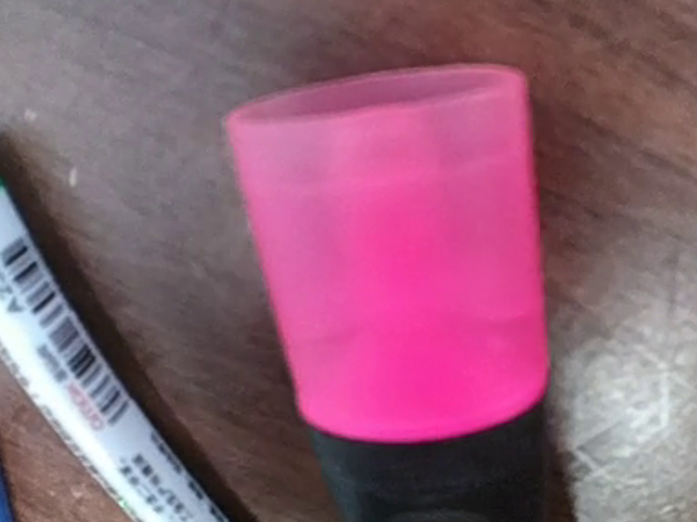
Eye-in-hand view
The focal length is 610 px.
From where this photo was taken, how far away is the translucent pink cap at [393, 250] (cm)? Maybe 5.2 centimeters.
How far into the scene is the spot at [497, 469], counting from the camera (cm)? It's 6.2 centimeters away.
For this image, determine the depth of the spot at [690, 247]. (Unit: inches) 2.5 inches, roughly.
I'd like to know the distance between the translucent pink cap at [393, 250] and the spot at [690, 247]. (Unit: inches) About 1.4 inches, straight-line.
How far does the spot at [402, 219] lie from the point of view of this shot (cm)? Around 5.0 centimeters.
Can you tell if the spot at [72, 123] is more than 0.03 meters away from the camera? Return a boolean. true
